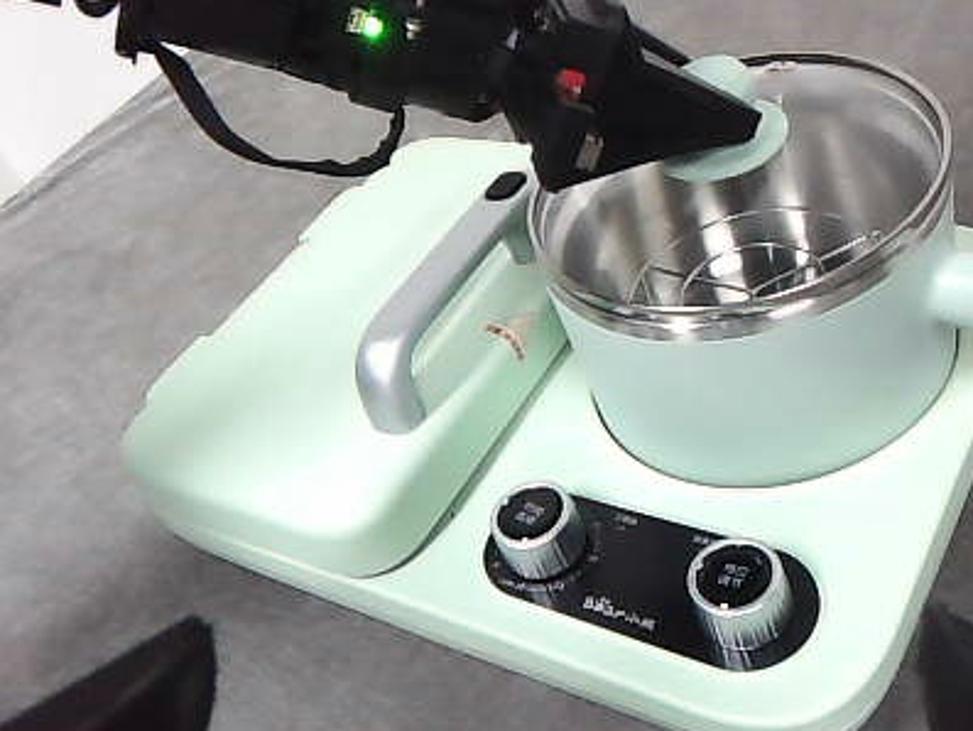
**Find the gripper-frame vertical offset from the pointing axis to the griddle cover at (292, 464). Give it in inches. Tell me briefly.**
You'd move 5.0 inches down.

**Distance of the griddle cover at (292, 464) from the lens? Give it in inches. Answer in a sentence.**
The griddle cover at (292, 464) lies at roughly 18.2 inches from the camera.

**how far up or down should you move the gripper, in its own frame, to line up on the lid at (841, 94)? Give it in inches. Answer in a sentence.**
Seen from the wrist camera, the lid at (841, 94) sits off the gripper axis vertically, at 0.9 inches up.

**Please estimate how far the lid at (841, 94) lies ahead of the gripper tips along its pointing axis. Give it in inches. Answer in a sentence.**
Along where the gripper points, the separation between its tips and the lid at (841, 94) is 13.0 inches.

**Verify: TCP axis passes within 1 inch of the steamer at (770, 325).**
no

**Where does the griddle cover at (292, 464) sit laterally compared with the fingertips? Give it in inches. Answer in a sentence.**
The off-center distance of the griddle cover at (292, 464) from the gripper centerline is 4.5 inches to the left.

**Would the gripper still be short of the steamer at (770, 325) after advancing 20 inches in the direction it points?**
no

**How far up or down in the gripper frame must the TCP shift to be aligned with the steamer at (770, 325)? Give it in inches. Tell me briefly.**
Shift 1.6 inches down.

